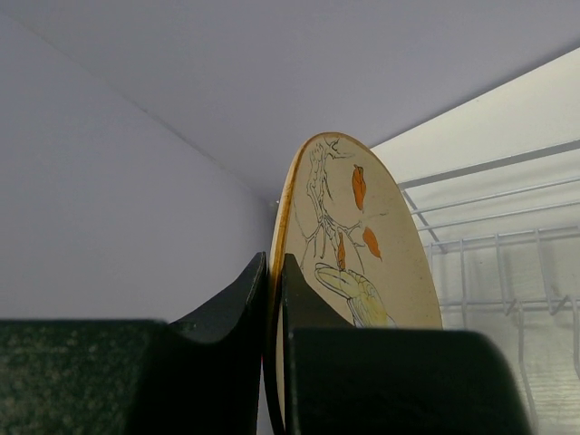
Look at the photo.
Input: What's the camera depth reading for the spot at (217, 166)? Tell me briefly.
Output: 21.2 inches.
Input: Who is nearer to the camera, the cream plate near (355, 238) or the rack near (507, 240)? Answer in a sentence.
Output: That would be the cream plate.
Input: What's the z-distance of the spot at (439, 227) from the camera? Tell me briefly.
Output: Roughly 14.9 inches from the viewpoint.
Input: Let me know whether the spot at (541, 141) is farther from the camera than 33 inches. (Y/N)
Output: N.
